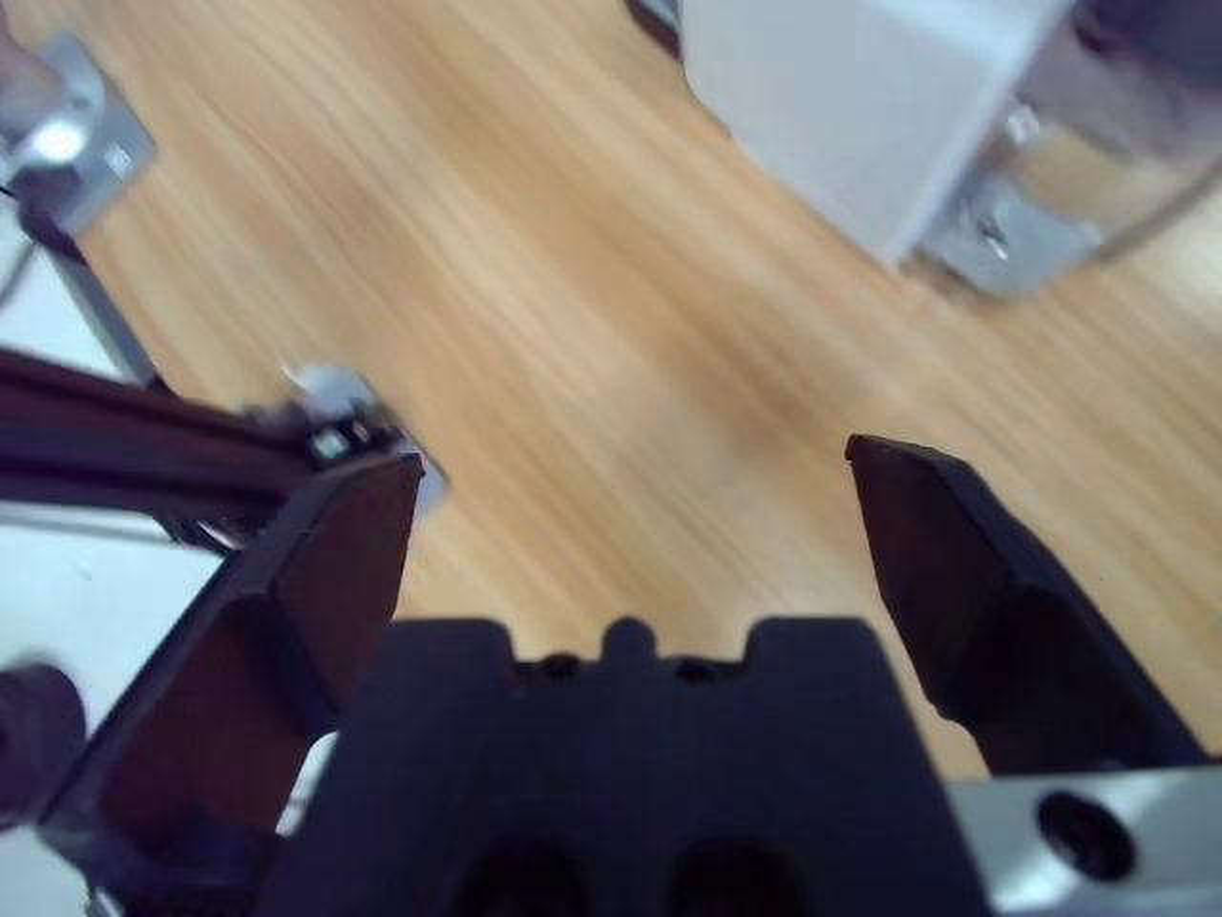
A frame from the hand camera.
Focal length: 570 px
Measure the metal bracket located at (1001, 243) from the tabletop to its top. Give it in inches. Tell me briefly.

It stands 3.3in high.

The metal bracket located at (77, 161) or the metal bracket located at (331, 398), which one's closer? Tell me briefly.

The metal bracket located at (331, 398), I think.

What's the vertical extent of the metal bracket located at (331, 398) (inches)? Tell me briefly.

It's 1.5in tall.

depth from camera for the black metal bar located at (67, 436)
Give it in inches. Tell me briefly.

Looks like 7.6in.

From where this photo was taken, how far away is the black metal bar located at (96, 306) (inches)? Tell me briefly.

It's roughly 16.2in from the lens.

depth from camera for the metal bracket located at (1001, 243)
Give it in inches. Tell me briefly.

Roughly 10.1in from the viewpoint.

